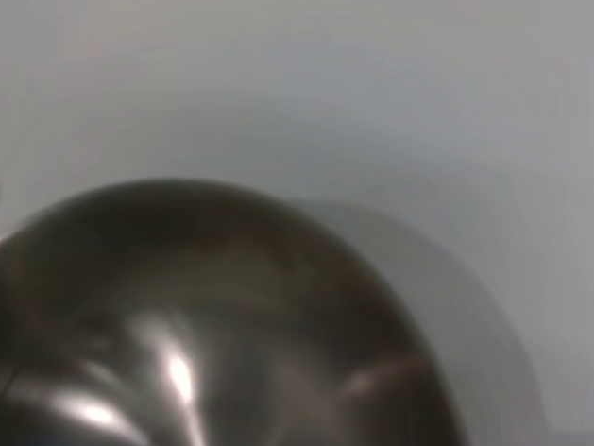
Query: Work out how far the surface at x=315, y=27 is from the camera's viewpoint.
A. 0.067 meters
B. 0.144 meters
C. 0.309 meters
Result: C
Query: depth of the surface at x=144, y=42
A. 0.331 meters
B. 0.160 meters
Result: A
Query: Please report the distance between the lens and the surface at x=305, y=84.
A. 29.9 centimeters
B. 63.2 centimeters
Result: A
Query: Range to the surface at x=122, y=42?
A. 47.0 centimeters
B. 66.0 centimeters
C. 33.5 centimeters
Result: C
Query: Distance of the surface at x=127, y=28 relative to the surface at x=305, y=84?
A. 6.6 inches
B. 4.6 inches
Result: B
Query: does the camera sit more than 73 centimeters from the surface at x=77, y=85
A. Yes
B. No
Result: B
